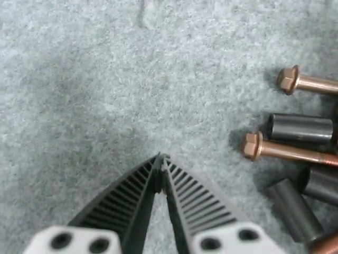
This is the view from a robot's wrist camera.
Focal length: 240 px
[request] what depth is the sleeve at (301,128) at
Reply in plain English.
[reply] Its depth is about 150 millimetres.
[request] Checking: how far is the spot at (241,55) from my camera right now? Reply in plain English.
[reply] It's roughly 189 millimetres from the lens.
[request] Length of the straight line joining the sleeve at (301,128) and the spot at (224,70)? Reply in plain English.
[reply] It comes to 71 millimetres.
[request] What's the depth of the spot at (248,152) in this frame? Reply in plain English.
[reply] Its depth is about 156 millimetres.
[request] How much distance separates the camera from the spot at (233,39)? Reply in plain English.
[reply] Around 195 millimetres.
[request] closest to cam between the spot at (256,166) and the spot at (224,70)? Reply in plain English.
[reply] The spot at (256,166) is closer.
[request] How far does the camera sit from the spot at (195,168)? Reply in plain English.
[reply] Roughly 168 millimetres.
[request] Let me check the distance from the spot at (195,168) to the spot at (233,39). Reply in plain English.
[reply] It's about 109 millimetres.
